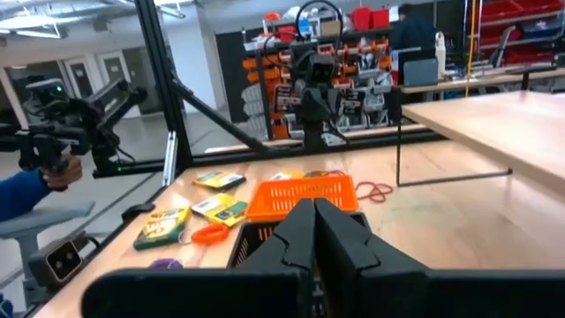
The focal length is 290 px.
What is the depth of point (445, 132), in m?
0.34
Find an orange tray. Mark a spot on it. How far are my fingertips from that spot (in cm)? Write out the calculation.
Where the fingertips would meet: pixel (309, 211), depth ≈ 10.9 cm
Orange tray: pixel (277, 197), depth ≈ 47.9 cm
Forward = object depth - fingertip depth = 47.9 - 10.9 = 37.0 cm
Right of the fingertips ≈ -1.8 cm
Down from the fingertips ≈ 3.9 cm
Total distance = √(forward² + right² + down²) = √(37.0² + (-1.8)² + 3.9²) = 37.2 cm
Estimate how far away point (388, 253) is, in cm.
6.4
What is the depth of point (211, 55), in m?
3.87
